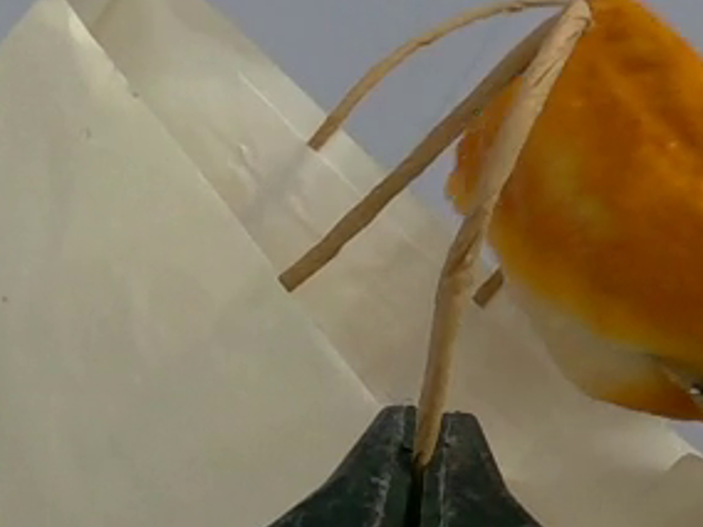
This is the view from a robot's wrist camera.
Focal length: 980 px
Q: With pixel (407,510) as zero, what's the depth of pixel (548,387)?
Options: 403 mm | 248 mm | 94 mm | 152 mm
A: 152 mm
Q: With pixel (679,233) as zero, what's the depth of pixel (110,327)?
Options: 76 mm | 116 mm | 49 mm | 32 mm
A: 49 mm
Q: From where this photo was taken, how far away is pixel (129,320)?
Options: 287 mm | 199 mm
A: 199 mm
Q: Find the distance between pixel (144,149) and the camera.
Options: 212 mm | 97 mm
A: 212 mm
Q: Q: distance between pixel (129,320) and pixel (144,149)?
Options: 37 mm | 17 mm
A: 37 mm
Q: how far pixel (407,510) from pixel (679,233)
Options: 135 mm | 69 mm
A: 69 mm
Q: What is the depth value of pixel (115,139)?
Options: 59 mm | 112 mm | 213 mm
A: 213 mm
